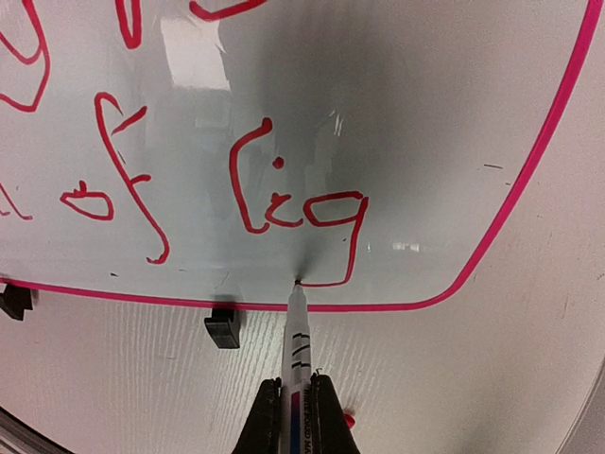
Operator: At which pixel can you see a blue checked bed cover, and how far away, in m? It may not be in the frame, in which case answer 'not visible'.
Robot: not visible
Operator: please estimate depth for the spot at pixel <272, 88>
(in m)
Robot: The camera is separated from the spot at pixel <272, 88> by 0.089 m.
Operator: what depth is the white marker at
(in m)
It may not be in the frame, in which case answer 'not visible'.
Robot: The distance from the camera to the white marker is 0.104 m.
